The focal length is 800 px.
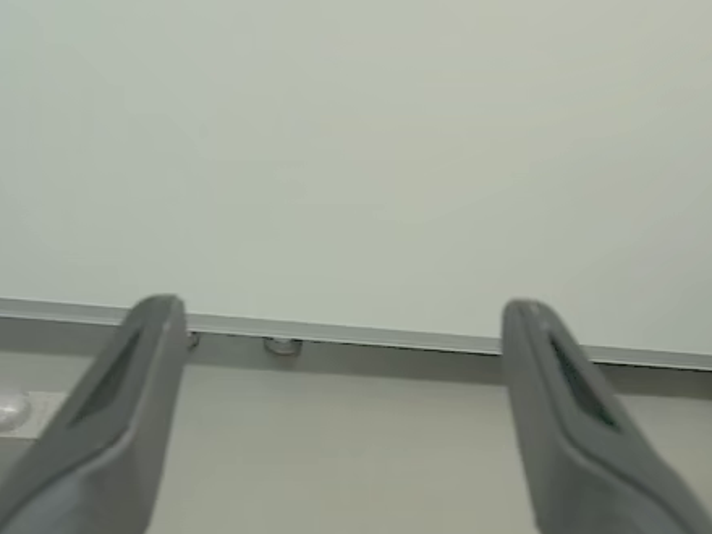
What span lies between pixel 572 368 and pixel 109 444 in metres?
0.05

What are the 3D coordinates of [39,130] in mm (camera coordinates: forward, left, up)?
(575, 235, 103)

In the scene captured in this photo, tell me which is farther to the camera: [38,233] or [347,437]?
[347,437]

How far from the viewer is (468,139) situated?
0.63 meters

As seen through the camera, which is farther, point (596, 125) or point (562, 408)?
point (596, 125)

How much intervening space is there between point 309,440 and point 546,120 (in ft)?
1.14

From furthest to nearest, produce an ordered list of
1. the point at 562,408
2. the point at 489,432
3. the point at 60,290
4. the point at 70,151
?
the point at 489,432
the point at 60,290
the point at 70,151
the point at 562,408

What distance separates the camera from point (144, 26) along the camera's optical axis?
21.28 inches

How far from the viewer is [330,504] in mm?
665

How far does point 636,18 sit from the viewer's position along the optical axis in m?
0.58

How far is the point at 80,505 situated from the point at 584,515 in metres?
0.05

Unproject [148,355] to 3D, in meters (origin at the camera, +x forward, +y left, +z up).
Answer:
(0.087, 0.023, -0.010)

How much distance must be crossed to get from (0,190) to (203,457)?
279mm

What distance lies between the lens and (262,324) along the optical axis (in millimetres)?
714

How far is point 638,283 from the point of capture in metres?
0.74

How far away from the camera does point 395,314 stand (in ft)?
2.38

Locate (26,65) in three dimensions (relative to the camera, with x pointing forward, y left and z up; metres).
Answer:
(0.546, 0.232, 0.143)

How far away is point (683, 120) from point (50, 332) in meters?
0.60

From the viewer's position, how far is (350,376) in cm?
79.6

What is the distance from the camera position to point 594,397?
8.9 cm

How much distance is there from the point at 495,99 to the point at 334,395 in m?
0.33

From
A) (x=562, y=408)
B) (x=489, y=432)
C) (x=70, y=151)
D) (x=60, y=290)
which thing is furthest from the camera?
(x=489, y=432)

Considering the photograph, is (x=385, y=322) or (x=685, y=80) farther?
(x=385, y=322)
